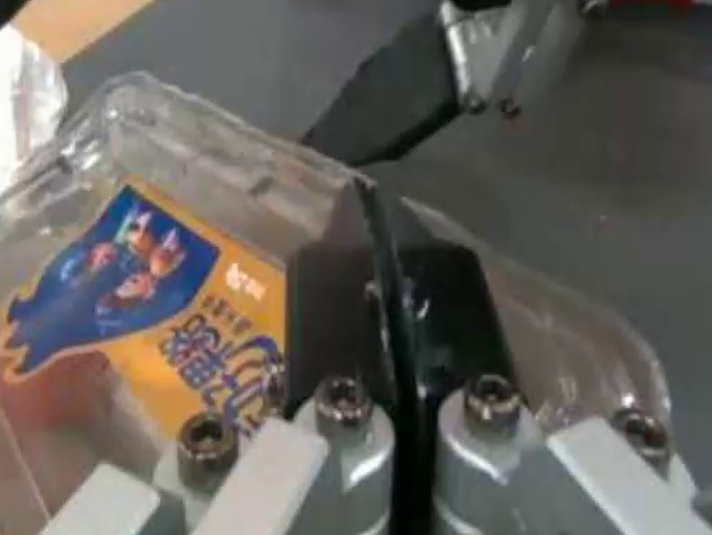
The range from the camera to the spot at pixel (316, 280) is 12.0 cm.
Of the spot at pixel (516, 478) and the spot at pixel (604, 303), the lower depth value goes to the spot at pixel (516, 478).
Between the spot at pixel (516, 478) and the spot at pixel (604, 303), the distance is 9.8 cm.
